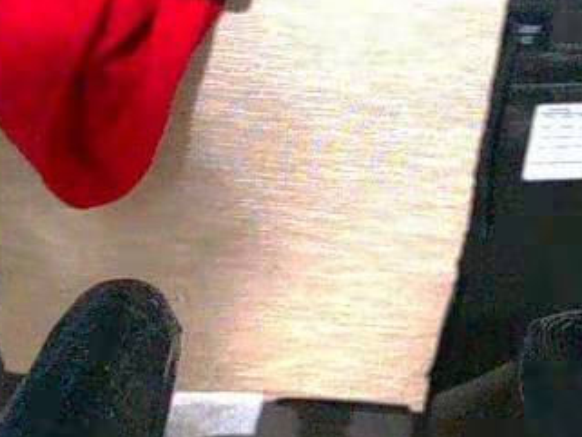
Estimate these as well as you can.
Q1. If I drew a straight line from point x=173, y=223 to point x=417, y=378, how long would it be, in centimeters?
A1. 19.1 centimeters.

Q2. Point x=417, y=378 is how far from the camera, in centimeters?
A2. 47.9 centimeters.

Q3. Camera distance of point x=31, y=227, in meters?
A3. 0.464 meters.

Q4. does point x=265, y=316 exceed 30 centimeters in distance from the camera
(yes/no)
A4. Yes.

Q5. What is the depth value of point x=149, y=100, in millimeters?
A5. 383 millimeters.

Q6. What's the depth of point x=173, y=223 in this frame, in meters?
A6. 0.441 meters.

